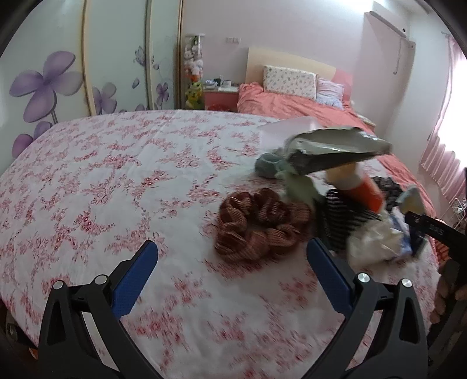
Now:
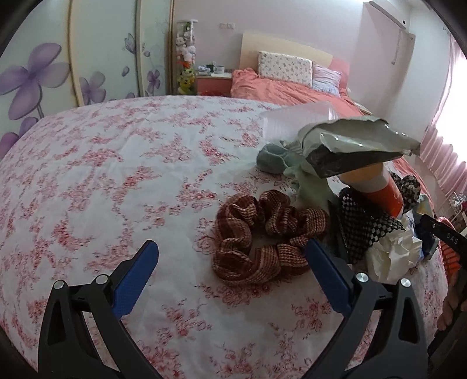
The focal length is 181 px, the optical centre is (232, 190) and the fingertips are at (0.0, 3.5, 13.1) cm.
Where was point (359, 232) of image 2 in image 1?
[342, 225]
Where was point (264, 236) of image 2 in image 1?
[258, 224]
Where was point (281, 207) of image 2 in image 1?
[271, 201]
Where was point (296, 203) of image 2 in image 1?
[284, 199]
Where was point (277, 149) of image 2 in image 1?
[273, 158]
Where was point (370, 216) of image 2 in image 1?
[352, 211]
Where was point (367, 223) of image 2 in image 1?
[349, 216]
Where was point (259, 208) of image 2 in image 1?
[253, 201]
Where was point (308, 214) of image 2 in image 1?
[293, 206]
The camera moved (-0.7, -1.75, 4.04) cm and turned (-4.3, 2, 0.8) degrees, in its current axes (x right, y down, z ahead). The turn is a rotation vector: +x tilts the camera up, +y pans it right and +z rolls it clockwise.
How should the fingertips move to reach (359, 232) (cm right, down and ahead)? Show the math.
Same point in image 1: (342, 225)
Lens distortion: too large to triangulate
Depth ≈ 13.9 cm
Right of the camera ≈ 12.2 cm
Down from the camera ≈ 4.1 cm
From the fingertips = (right, down, depth) - fingertips = (12.2, 4.1, 13.9) - (0.0, 3.5, 13.1) = (12.2, 0.6, 0.8) cm
Between the fingers? no
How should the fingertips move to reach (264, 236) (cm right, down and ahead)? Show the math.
Same point in image 1: (258, 224)
Lens distortion: small
Without the rotation = (258, 224) rotated by (4.3, -2, -0.8) degrees = (252, 210)
Shift in y = 210 - 236 = -26 px
Pixels from centre = 210 - 190 = 20 px
Depth = (focal length · move down - pixels from centre · move ahead) / shift = (181 · (-1.75) - 20 · 4.04) / (-26) = (-316.75 - 80.8) / (-26) = -397.55 / (-26) = 15.3 cm
Right of the camera ≈ 2.8 cm
Down from the camera ≈ 4.1 cm
From the fingertips = (right, down, depth) - fingertips = (2.8, 4.1, 15.3) - (0.0, 3.5, 13.1) = (2.8, 0.6, 2.2) cm
Between the fingers? no
